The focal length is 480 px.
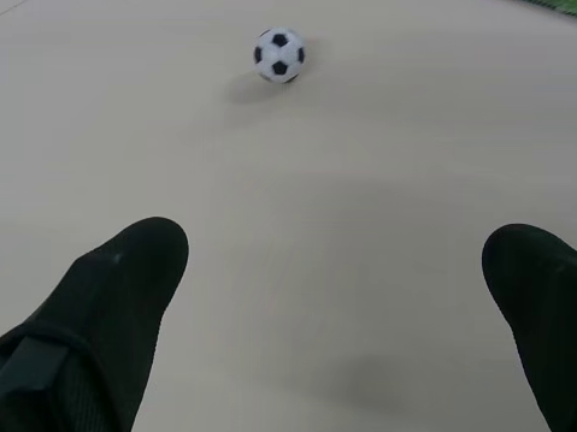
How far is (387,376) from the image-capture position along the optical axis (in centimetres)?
12.4

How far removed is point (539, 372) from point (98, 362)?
7.3 cm

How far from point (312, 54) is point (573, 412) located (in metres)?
0.197

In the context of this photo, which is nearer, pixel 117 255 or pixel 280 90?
pixel 117 255

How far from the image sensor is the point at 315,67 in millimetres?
225

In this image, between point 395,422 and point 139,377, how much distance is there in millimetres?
66

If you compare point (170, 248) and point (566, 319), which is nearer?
point (566, 319)

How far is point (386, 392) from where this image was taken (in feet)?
0.396

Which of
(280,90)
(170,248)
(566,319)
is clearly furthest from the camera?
(280,90)

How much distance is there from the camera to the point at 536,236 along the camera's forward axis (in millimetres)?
90

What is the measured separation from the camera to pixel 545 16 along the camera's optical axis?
216 mm

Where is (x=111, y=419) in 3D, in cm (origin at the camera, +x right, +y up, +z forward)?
(-2.6, -3.0, 7.0)

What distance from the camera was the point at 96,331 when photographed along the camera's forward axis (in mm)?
66

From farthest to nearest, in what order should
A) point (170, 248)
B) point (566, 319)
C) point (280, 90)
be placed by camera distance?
point (280, 90), point (170, 248), point (566, 319)

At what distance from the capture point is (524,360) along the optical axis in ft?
0.286

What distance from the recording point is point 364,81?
0.692 ft

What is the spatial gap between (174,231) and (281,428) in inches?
2.34

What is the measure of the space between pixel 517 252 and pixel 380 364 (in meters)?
0.052

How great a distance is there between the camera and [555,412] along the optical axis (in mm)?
76

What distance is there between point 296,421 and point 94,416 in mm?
68

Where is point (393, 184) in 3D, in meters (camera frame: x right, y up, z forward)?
(0.038, 0.011, 0.170)

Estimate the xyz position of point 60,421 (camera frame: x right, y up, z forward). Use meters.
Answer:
(-0.029, -0.026, 0.060)
